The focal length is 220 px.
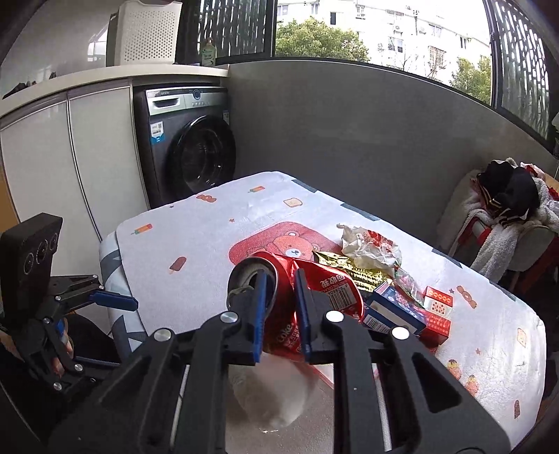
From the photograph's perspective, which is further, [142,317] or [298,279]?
[142,317]

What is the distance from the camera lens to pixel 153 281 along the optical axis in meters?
0.299

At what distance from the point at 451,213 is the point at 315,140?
834 mm

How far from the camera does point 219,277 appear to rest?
0.324m

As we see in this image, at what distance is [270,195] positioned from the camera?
57.0 cm

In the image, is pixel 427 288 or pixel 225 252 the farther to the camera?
pixel 225 252

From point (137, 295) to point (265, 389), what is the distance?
0.249m

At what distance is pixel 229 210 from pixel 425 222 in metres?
1.128

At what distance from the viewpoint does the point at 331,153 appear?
3.564ft

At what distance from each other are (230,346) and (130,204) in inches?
33.88

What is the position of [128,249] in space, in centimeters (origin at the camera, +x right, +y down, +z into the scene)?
(-30.7, 5.3, 35.6)

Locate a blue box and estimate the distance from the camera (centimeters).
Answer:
(394, 307), 19.2 centimeters

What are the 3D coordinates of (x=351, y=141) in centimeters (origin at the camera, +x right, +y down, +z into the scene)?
(37.3, -42.6, 101.0)

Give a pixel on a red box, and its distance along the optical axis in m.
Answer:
(436, 307), 0.240 m

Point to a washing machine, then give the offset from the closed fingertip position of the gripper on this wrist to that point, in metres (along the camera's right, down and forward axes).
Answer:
[188,147], offset (-0.406, -0.378, 0.728)

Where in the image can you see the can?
(328, 286)

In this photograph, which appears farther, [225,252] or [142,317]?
[225,252]

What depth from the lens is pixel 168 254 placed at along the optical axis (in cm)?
35.8

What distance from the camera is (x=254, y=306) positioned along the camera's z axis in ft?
0.286

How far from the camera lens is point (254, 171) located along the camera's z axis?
1275mm

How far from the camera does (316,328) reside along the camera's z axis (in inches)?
2.94
